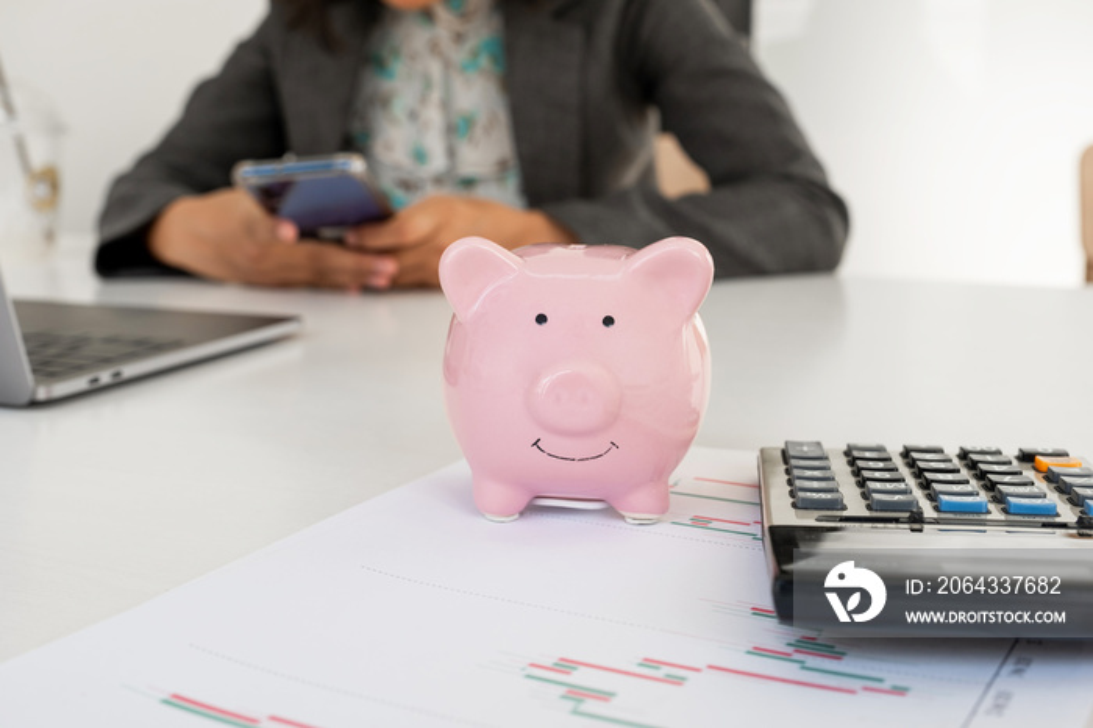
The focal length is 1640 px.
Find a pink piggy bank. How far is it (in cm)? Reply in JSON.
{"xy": [575, 369], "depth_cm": 56.4}
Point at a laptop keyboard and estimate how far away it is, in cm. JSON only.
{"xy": [86, 350], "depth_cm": 83.4}
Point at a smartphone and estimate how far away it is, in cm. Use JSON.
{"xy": [314, 191], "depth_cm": 107.2}
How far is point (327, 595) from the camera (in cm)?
53.0
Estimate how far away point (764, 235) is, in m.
1.155
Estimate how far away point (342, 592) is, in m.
0.532
